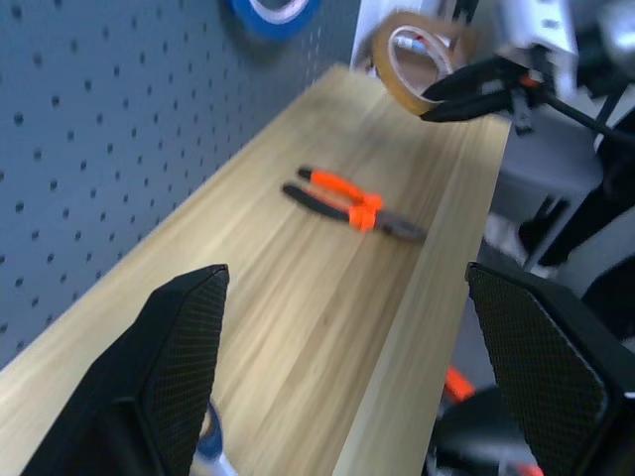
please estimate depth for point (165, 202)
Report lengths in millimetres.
354
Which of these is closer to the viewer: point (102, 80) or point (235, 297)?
point (102, 80)
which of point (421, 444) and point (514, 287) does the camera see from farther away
point (421, 444)
